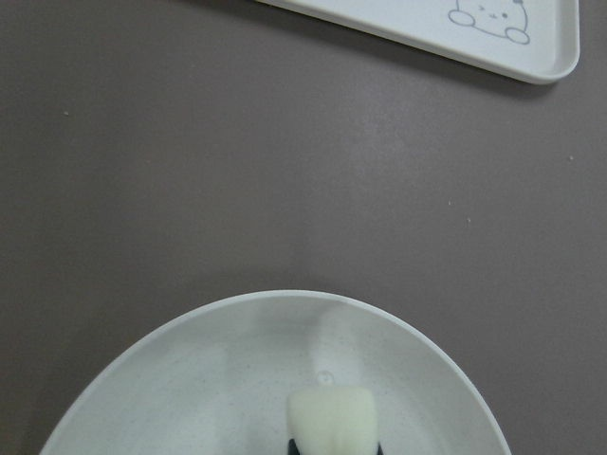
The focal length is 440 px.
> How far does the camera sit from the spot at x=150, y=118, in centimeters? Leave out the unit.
23.5
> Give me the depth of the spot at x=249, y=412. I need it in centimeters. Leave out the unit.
19.8
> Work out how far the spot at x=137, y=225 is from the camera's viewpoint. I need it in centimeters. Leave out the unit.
21.7
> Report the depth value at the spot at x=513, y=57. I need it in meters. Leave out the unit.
0.292
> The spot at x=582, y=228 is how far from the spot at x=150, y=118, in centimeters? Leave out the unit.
25.8
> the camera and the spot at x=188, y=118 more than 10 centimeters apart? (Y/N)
Y
